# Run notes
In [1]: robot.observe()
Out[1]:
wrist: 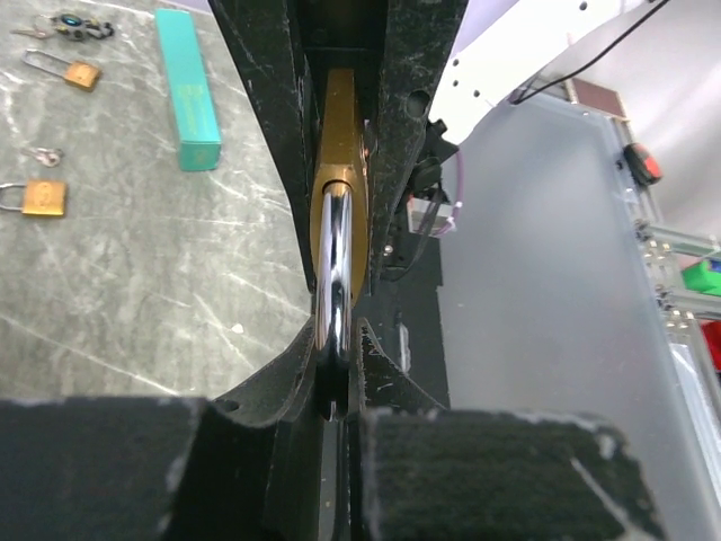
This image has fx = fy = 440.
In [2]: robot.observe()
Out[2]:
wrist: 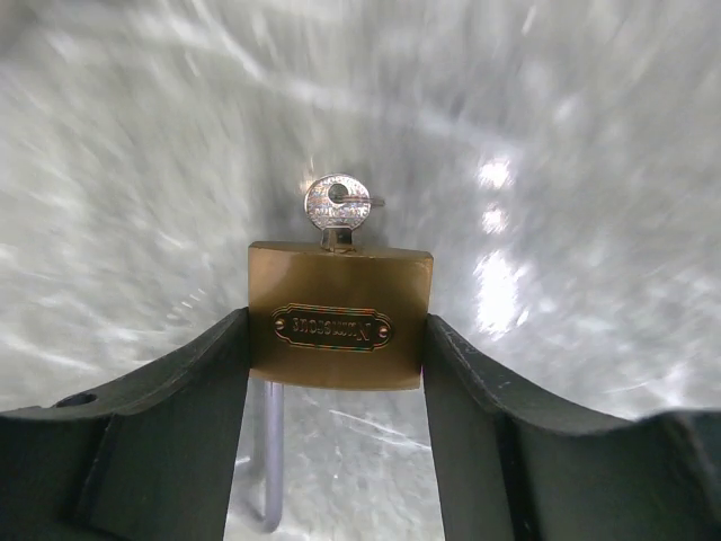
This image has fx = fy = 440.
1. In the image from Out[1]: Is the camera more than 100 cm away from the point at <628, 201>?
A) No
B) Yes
A) No
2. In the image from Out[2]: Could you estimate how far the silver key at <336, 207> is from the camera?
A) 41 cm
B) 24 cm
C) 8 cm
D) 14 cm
D) 14 cm
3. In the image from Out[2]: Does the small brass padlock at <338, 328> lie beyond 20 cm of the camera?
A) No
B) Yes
A) No
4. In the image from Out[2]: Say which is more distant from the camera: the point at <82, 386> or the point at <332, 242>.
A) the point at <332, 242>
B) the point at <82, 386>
B) the point at <82, 386>
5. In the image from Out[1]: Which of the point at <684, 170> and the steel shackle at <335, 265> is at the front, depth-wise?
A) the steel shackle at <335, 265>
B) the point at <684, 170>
A) the steel shackle at <335, 265>
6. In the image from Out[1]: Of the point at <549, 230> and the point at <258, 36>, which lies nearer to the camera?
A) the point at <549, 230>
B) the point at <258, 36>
B) the point at <258, 36>
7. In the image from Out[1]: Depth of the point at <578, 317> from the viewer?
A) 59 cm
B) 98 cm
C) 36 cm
A) 59 cm
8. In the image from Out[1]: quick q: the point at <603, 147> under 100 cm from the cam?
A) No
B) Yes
B) Yes
